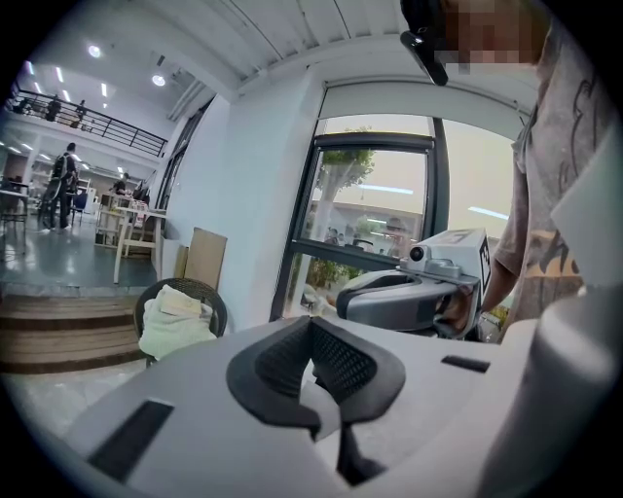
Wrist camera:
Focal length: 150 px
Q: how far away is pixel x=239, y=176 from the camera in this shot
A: 38.3 inches
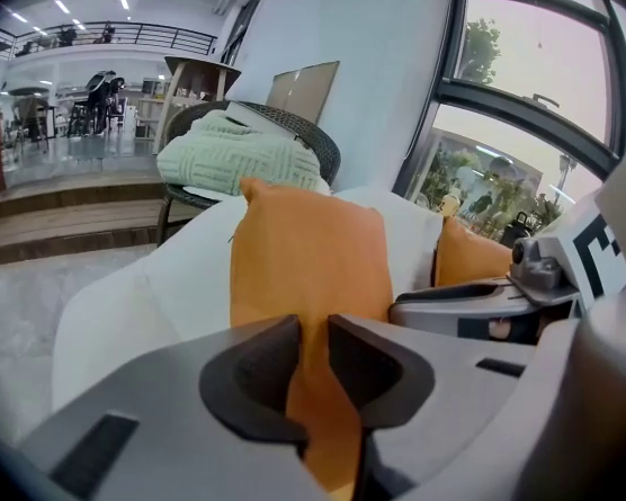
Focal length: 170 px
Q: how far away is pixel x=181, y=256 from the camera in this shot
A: 7.3 inches
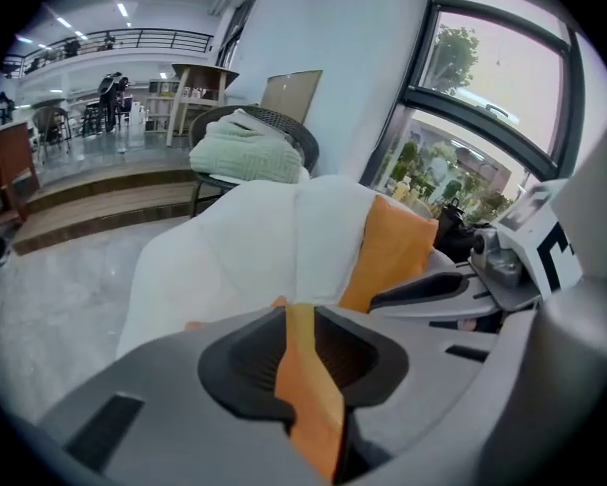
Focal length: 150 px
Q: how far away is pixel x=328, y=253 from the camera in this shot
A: 16.3 inches
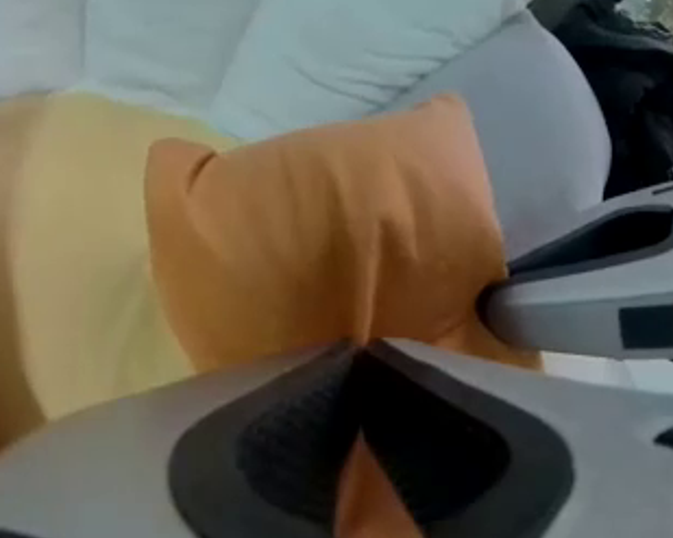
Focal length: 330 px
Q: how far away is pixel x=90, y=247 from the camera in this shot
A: 8.0 inches
